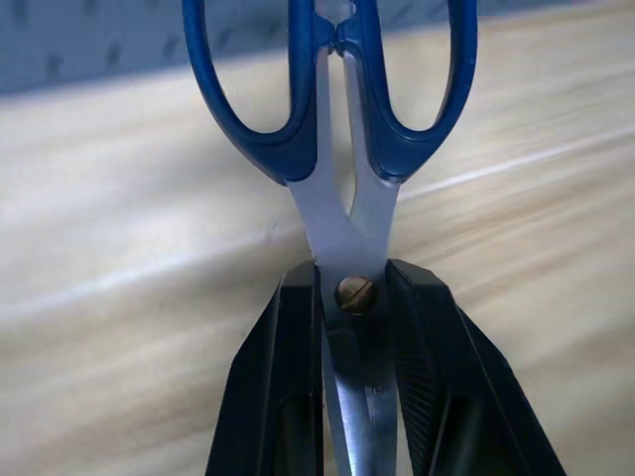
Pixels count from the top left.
> From where the camera sits, does the surface at column 247, row 366 lie nearer than the pivot screw at column 355, row 295?
yes
> Along the viewing direction, how far away is the surface at column 463, row 234, in inches? Reply in plain English.
In camera coordinates, the surface at column 463, row 234 has a depth of 6.2 inches.
> How much farther from the viewer is the surface at column 593, row 188 than the surface at column 71, row 156, in inches? Reply in plain English.
Behind the surface at column 71, row 156, at a greater camera distance, sits the surface at column 593, row 188, by 0.9 inches.
> Of the surface at column 605, row 217 and the surface at column 319, row 217, is the latter farther from the camera?
no
> How far from the camera would you say the surface at column 377, row 181 is, in inches? Reply in plain English.
The distance from the camera to the surface at column 377, row 181 is 3.6 inches.
> Estimate, in the real 3D scene, the distance from the pivot screw at column 355, row 295 to the surface at column 377, row 181. Use inches. Reply in plain English.
The pivot screw at column 355, row 295 and the surface at column 377, row 181 are 1.1 inches apart.
> The surface at column 463, row 234 is how far from the surface at column 247, row 366, in inches? Reply in plain English.
Measured point to point, the surface at column 247, row 366 and the surface at column 463, row 234 are 4.6 inches apart.
> how far is it the surface at column 71, row 156 to the surface at column 593, row 188
Use inches. Reply in plain English.
The actual distance between the surface at column 71, row 156 and the surface at column 593, row 188 is close to 8.6 inches.
